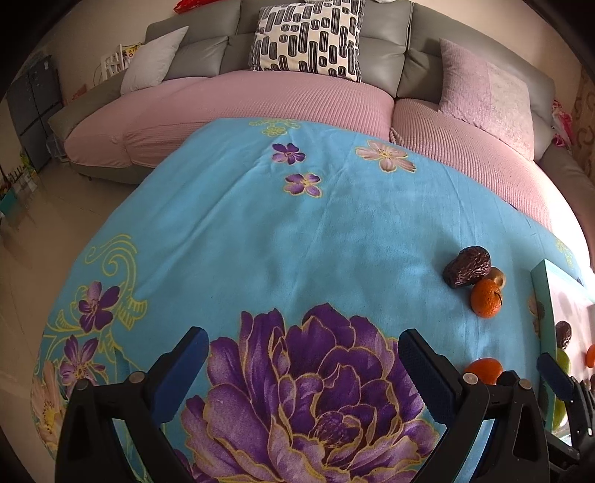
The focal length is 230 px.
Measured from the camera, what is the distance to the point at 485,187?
10.77 inches

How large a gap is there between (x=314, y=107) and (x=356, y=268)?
382 mm

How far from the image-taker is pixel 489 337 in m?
0.15

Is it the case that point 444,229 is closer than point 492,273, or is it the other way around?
point 492,273

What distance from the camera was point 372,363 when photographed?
14.1 centimetres

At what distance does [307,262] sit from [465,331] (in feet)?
0.50

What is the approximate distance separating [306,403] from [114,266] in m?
0.20

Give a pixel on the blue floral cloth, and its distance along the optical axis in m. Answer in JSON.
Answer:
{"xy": [298, 230], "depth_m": 0.199}

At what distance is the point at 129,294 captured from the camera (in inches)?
5.86

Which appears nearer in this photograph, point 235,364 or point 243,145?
point 235,364

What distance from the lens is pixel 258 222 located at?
0.656ft

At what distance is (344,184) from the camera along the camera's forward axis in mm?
237

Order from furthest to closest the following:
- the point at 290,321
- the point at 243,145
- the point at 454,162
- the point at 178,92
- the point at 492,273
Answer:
the point at 178,92
the point at 454,162
the point at 243,145
the point at 492,273
the point at 290,321

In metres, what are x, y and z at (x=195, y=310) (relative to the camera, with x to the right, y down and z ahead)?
(-0.077, 0.035, 0.151)

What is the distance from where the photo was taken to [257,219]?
20.2 cm

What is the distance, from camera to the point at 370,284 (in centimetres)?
17.6

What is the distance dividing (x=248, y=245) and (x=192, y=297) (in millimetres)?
62

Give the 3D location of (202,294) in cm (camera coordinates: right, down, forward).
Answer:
(-7.4, 2.4, 15.9)
